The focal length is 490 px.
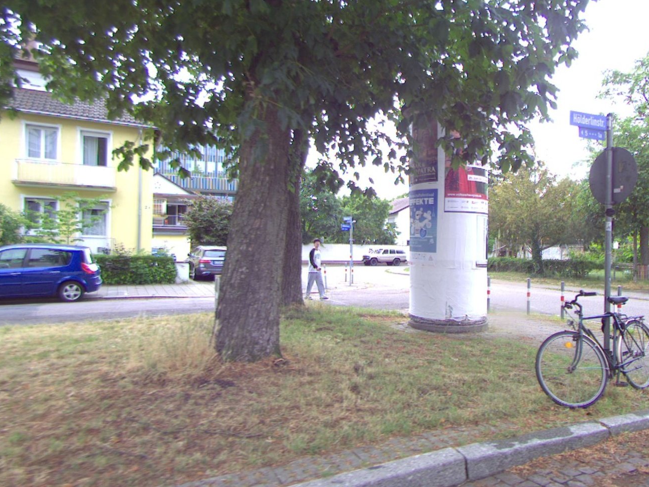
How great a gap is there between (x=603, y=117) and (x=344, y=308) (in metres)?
5.13

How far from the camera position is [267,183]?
533 cm

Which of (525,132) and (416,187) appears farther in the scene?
(416,187)

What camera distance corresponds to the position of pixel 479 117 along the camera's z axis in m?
5.65

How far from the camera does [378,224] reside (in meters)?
56.4

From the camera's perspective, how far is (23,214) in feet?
62.5

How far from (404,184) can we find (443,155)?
0.98 metres

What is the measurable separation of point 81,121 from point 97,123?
63cm

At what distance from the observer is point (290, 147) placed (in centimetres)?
939

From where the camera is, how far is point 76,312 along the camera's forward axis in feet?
31.4

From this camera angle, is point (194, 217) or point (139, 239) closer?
point (139, 239)

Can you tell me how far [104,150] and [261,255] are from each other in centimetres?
2072

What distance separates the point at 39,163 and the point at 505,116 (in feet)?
71.2

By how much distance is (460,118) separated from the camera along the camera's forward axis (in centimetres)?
581

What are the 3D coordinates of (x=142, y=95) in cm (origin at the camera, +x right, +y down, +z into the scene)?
(-243, -192, 697)

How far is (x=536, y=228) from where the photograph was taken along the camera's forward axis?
25.9 metres

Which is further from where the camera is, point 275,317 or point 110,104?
point 275,317

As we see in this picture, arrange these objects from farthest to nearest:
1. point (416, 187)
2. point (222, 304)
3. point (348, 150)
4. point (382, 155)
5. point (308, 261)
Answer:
point (308, 261), point (416, 187), point (382, 155), point (348, 150), point (222, 304)

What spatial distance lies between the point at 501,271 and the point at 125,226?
826 inches

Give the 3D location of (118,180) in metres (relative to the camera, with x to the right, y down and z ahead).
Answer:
(-9.18, -2.73, 23.33)

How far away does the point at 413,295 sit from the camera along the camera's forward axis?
849cm

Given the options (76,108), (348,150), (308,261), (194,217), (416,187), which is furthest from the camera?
(194,217)

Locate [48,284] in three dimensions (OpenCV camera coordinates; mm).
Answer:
(-7917, 1135, 15160)
